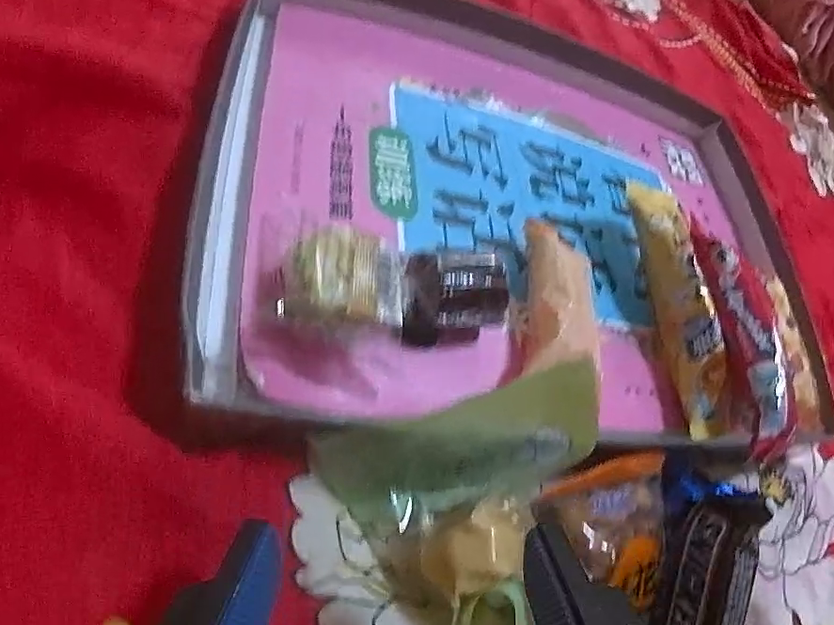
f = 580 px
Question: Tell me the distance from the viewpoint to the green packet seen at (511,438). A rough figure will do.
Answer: I'd say 16 centimeters.

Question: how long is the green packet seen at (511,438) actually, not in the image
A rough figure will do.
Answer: Best guess, 8 centimeters.

